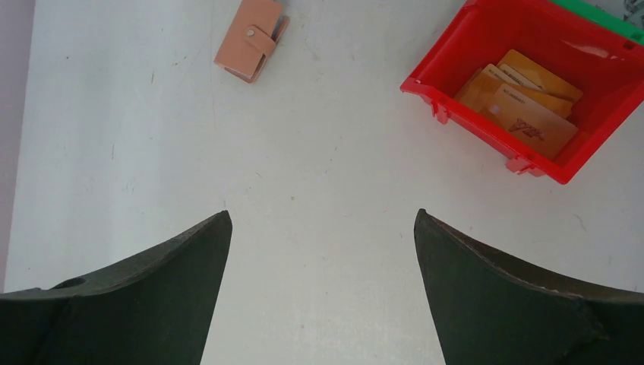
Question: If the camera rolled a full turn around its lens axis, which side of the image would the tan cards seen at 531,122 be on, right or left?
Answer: Right

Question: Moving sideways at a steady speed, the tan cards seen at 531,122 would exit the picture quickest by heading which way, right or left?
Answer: Right

